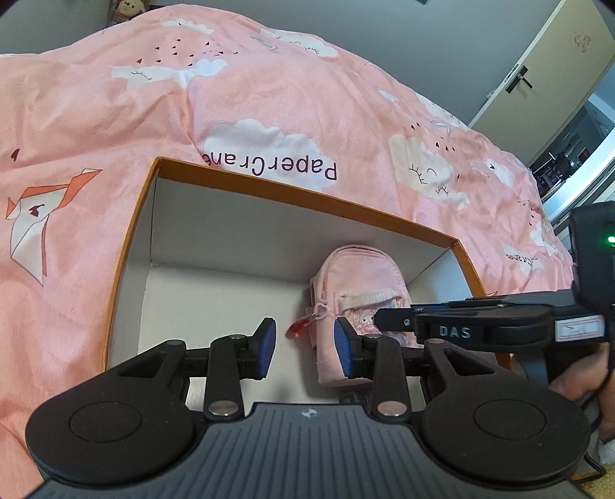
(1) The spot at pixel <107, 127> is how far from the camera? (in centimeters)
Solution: It's roughly 22 centimeters from the lens.
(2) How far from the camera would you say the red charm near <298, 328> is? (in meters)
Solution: About 0.24 meters.
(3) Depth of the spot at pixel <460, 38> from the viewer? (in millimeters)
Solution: 1101 millimeters.
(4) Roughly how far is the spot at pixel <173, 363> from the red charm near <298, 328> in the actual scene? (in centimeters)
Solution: My estimate is 17 centimeters.
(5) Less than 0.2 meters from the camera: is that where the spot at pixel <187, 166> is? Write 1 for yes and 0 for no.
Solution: 1
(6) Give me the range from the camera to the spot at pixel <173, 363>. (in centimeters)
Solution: About 8 centimeters.
